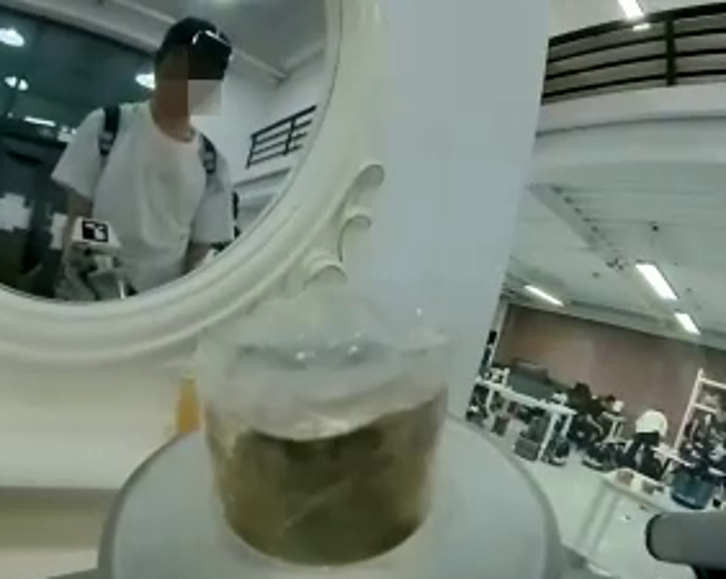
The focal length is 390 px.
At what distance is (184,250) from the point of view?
1.200 feet

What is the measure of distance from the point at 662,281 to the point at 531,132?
4161 mm

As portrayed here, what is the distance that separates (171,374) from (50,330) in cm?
11.8

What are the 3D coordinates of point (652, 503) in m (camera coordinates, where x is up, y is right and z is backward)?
(-1.112, 1.674, -1.727)

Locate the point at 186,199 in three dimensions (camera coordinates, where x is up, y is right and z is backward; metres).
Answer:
(0.096, -0.175, -0.373)

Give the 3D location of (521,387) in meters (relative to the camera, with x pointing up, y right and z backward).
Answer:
(-1.258, 2.156, -4.982)

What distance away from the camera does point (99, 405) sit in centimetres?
29.3

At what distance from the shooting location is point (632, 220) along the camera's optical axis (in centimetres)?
344.6

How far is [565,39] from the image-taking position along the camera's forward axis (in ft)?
9.208

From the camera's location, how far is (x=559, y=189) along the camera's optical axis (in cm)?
345.9

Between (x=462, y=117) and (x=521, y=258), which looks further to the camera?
(x=521, y=258)

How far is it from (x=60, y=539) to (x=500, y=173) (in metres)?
0.800

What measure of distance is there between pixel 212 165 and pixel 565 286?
5.308 meters

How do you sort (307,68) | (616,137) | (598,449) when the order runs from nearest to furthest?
(307,68), (616,137), (598,449)

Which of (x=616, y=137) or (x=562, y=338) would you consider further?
(x=562, y=338)

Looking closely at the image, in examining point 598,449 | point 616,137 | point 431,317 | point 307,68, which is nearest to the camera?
point 307,68

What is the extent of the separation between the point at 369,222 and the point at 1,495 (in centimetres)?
47.7

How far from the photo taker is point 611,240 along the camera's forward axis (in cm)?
397.3

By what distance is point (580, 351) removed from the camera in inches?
198.92

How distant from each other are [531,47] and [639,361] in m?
5.370

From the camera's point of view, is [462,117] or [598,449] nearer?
[462,117]

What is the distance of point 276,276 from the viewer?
0.393m

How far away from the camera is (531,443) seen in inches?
166.17
